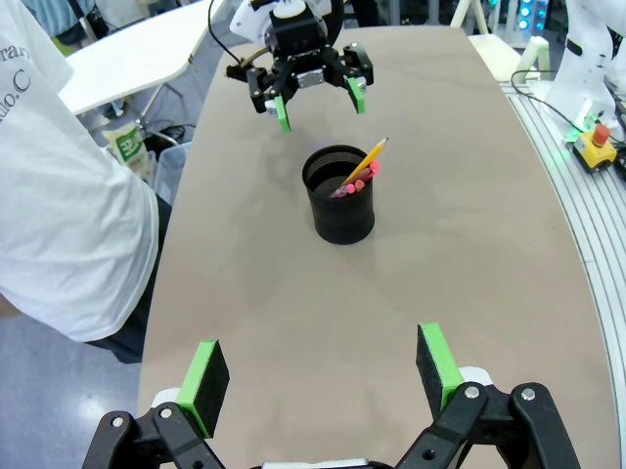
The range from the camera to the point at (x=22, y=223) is 379 millimeters.
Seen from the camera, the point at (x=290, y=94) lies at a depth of 411 millimeters.
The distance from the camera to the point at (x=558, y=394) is 315 millimeters.
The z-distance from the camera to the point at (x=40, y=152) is 394 millimeters.
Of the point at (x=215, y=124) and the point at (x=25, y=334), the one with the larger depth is the point at (x=25, y=334).
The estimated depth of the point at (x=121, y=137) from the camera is 1637 millimeters.
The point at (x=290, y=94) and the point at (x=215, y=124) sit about 280 millimeters from each other.
